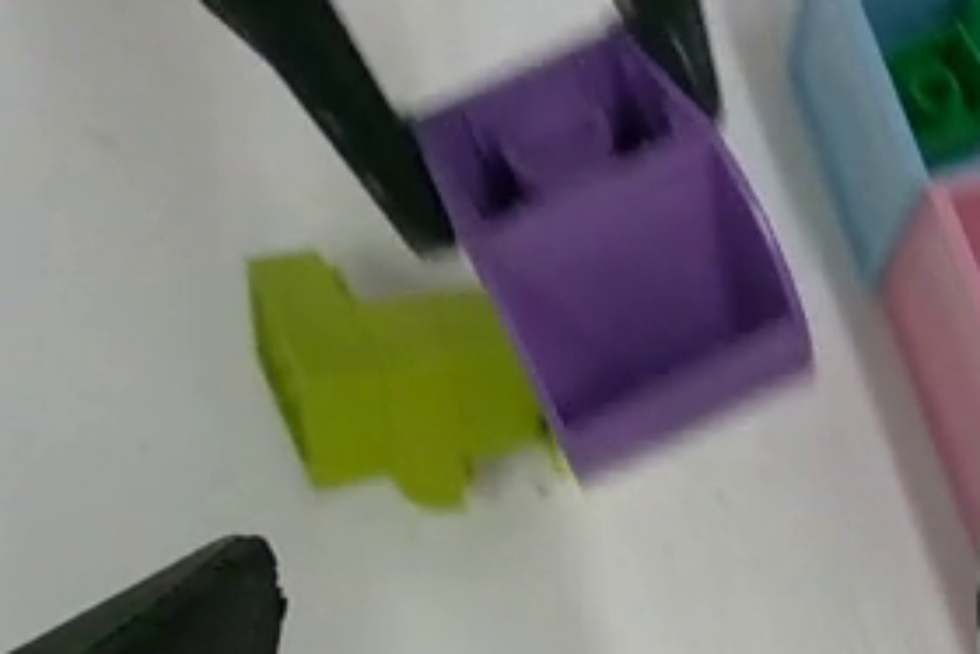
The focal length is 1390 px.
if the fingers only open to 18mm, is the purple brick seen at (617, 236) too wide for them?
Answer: yes
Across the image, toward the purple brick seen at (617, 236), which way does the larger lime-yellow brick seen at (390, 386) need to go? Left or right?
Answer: right
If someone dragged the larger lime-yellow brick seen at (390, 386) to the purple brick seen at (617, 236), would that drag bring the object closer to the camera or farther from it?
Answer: closer
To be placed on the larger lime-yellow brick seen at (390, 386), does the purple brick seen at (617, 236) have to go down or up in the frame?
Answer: down
